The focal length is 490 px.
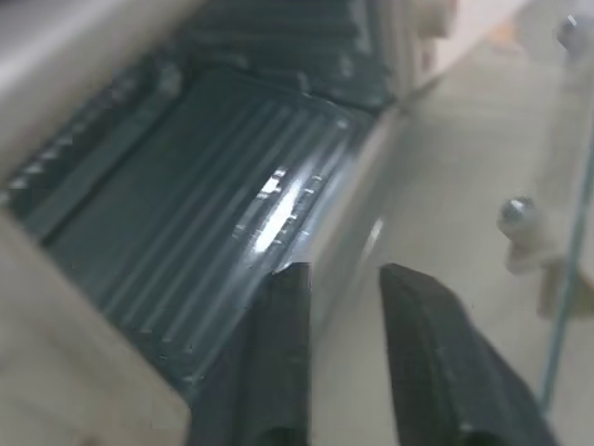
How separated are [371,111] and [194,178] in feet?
0.405

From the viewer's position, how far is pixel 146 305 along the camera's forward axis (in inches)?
9.82

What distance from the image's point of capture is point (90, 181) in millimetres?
303

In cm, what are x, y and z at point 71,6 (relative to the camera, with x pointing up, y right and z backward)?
(5.0, -5.2, -11.8)

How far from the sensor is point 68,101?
111 millimetres

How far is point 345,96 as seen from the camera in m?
0.336

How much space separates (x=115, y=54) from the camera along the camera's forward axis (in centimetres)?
11.8

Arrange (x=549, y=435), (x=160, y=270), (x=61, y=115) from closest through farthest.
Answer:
(x=549, y=435) → (x=61, y=115) → (x=160, y=270)

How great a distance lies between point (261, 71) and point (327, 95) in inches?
2.04

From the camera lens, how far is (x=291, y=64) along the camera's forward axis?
1.118ft

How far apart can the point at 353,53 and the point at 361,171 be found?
8.2 centimetres

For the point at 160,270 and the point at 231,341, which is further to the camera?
the point at 160,270

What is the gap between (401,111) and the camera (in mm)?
327

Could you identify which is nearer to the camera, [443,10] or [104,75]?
[104,75]

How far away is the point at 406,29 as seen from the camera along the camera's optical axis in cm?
29.1

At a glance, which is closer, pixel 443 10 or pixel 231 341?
pixel 231 341

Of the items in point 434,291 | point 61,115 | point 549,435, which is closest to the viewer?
point 549,435

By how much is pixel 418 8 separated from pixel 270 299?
10.43 inches

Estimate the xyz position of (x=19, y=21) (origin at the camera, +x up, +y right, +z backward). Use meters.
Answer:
(0.047, -0.065, -0.119)

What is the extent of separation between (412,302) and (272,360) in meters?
0.025

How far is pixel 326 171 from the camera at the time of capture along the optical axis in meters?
0.295

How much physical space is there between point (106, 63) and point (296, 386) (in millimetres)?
91

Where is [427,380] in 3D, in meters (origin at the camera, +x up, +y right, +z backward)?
(-0.022, 0.018, -0.067)
